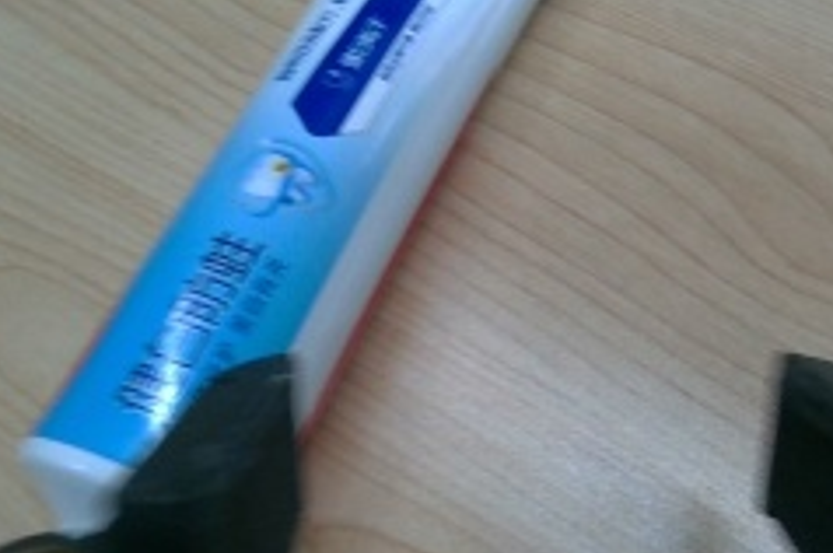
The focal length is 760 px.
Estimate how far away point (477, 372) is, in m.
0.146
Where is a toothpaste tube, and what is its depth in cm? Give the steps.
Position in the image: (260, 274)
Opposite edges: (212, 166), (379, 275)
Span in pixels = √((379 - 212)² + (275 - 166)²) = 199 px
Actual span ≈ 3.4 cm
Distance from the camera = focal length × actual span / span in pixels = 760 × 3.4 / 199 = 13.0 cm
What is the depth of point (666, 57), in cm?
17.6
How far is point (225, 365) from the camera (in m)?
0.114
